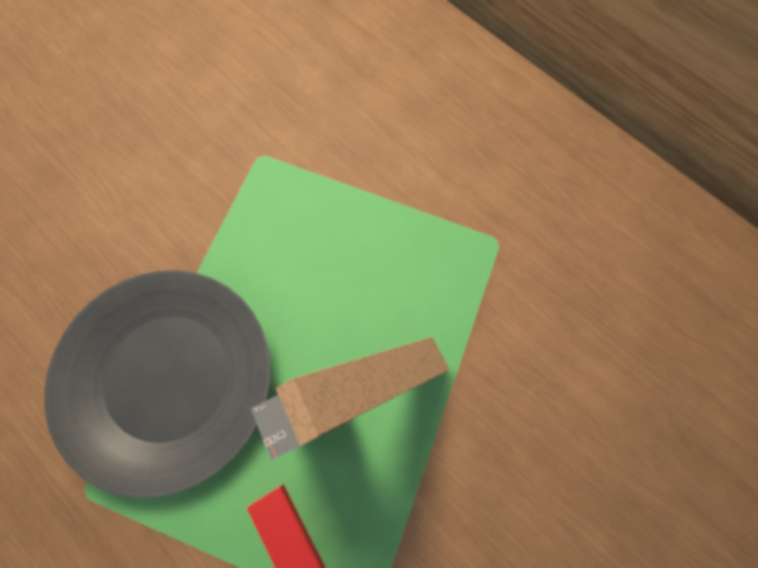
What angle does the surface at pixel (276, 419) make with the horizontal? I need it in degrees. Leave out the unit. 0
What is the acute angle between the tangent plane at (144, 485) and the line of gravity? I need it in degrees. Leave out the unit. 68
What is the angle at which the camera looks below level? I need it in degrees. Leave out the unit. 75
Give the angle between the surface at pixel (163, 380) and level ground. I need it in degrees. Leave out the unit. 0
